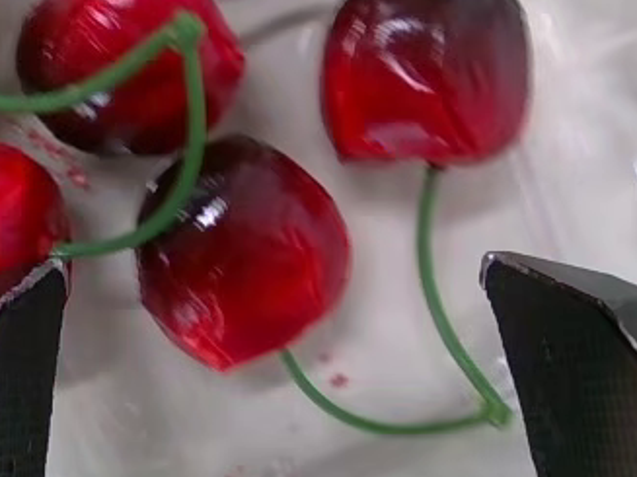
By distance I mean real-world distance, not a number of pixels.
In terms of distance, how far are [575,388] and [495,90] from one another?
0.044m

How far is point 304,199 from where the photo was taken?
109mm

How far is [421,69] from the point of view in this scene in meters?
0.106

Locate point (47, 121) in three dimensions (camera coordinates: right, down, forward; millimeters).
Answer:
(-39, -17, 105)

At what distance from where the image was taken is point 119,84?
10.0cm

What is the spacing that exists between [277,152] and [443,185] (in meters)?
0.030

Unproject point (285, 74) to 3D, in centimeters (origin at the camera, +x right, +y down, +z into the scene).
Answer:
(-0.5, -2.6, 12.0)

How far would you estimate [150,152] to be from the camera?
10.9 centimetres

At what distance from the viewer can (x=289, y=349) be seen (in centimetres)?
12.7

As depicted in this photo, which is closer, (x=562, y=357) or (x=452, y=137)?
(x=562, y=357)

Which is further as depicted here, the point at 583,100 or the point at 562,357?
the point at 583,100

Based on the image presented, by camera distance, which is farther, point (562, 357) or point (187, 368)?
point (187, 368)

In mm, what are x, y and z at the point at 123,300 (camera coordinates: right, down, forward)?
(-32, 10, 121)

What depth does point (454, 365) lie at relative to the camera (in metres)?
0.131

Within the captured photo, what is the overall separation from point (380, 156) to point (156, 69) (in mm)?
36

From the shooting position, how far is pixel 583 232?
0.131 metres

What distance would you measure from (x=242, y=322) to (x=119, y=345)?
26 mm

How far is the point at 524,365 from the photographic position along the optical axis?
98mm

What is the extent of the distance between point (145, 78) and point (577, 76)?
0.230ft

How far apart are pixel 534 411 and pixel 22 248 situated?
0.233ft

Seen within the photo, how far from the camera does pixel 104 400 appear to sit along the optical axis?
0.123m
